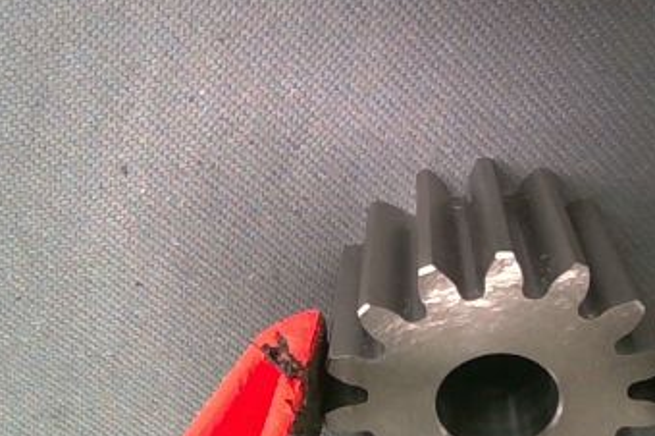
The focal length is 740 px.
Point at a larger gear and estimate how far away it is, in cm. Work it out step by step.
Position in the image: (486, 309)
Endpoints: (332, 341), (621, 341)
Span in pixels = 621 − 332 = 289 px
Physical span ≈ 3.2 cm
Distance = focal length × physical span / span in pixels = 740 × 3.2 / 289 = 8.2 cm
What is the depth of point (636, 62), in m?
0.101
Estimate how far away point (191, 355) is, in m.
0.119
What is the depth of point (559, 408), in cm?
8.6
